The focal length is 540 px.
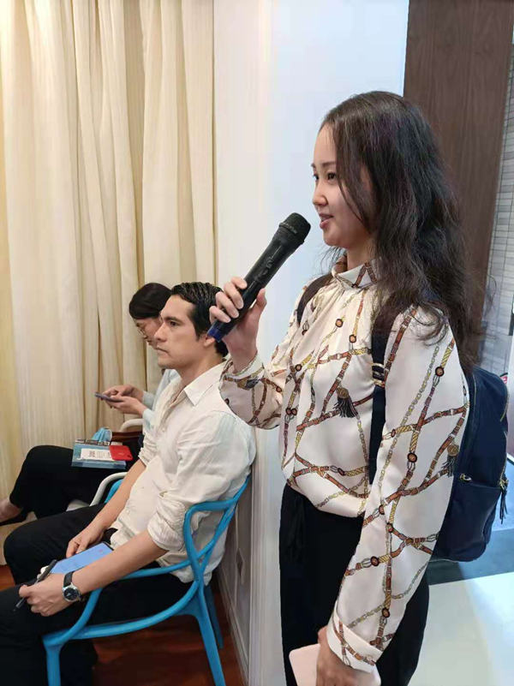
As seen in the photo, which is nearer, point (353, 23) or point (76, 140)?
point (353, 23)

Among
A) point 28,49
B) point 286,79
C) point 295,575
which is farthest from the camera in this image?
point 28,49

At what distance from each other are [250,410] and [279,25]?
82cm

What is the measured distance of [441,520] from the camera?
0.74m

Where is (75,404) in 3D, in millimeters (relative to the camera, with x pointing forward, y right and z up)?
(2156, -718, -245)

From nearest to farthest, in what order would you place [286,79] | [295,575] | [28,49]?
[295,575] → [286,79] → [28,49]

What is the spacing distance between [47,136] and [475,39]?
1428mm

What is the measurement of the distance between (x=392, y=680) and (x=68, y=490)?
144 cm

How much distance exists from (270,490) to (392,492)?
0.69 meters

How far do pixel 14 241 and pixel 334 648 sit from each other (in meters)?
1.77

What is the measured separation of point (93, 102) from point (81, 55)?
0.15m

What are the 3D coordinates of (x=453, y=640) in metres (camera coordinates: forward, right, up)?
(1.73, 0.62, -0.94)

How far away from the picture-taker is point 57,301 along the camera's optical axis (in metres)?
2.09

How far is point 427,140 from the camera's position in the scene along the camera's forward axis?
30.4 inches

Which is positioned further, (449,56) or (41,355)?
(41,355)

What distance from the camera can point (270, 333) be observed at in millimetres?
1335

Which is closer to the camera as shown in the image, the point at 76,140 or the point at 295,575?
the point at 295,575

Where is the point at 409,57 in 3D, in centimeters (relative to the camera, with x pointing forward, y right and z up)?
(126, 35, 66)

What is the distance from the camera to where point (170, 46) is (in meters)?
1.95

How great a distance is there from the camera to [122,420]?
2.24m

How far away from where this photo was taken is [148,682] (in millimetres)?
1688

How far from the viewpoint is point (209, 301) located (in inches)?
59.3

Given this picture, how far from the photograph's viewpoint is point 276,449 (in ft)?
4.48
